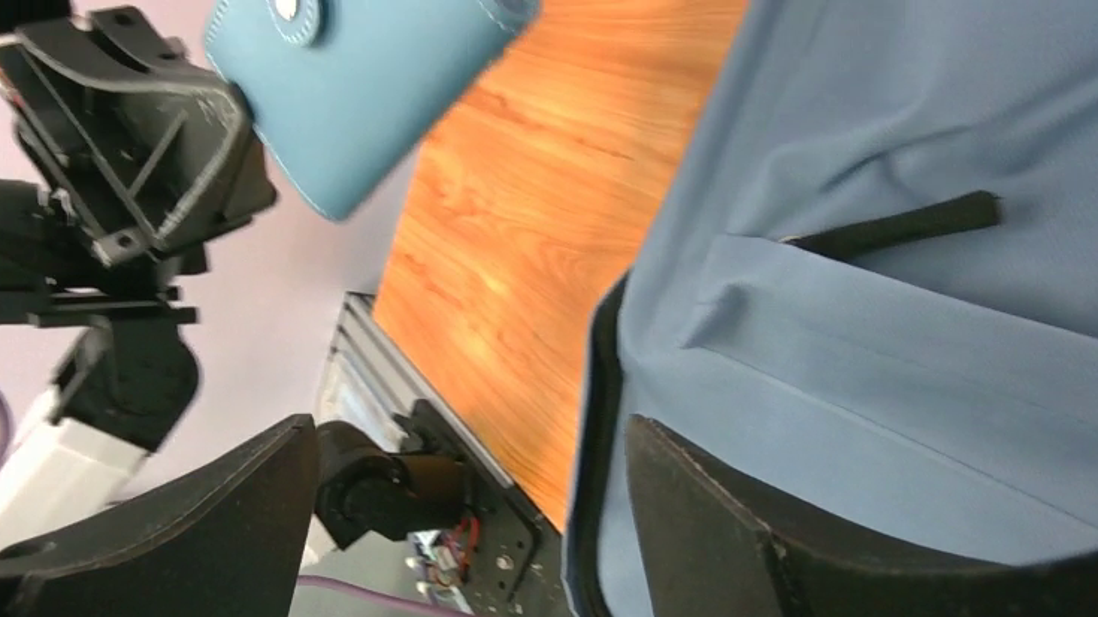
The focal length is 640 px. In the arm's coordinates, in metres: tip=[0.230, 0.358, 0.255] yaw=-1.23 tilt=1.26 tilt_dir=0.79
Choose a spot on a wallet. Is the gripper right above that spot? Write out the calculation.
Wallet: at (350, 70)
Spot straight below the gripper: (787, 438)
Gap right in the image ≈ -0.030 m
Gap up in the image ≈ 0.103 m
Image right, in the arm's axes = (cos(yaw), sin(yaw)) = (cos(-1.23), sin(-1.23)) = (0.334, -0.942)
Image up, in the arm's axes = (-sin(yaw), cos(yaw)) = (0.942, 0.334)
Move = gap right × image right + gap up × image up = -0.030 × (0.334, -0.942) + 0.103 × (0.942, 0.334) = (0.087, 0.063) m
New position = tip + move = (0.230, 0.358) + (0.087, 0.063) = (0.317, 0.421) m
Distance to move = √(0.087² + 0.063²) = 0.107 m
Lined up (within 0.02 m)? 0.107 ≥ 0.02, so no
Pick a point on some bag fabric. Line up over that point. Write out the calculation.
Bag fabric: at (891, 380)
Spot straight below the gripper: (787, 438)
Gap right in the image ≈ 0.046 m
Gap up in the image ≈ 0.016 m
Image right, in the arm's axes = (cos(yaw), sin(yaw)) = (cos(-1.23), sin(-1.23)) = (0.334, -0.942)
Image up, in the arm's axes = (-sin(yaw), cos(yaw)) = (0.942, 0.334)
Move = gap right × image right + gap up × image up = 0.046 × (0.334, -0.942) + 0.016 × (0.942, 0.334) = (0.030, -0.038) m
New position = tip + move = (0.230, 0.358) + (0.030, -0.038) = (0.260, 0.320) m
Distance to move = √(0.030² + (-0.038)²) = 0.048 m
Lined up before the move (within 0.02 m)? 0.048 ≥ 0.02, so no
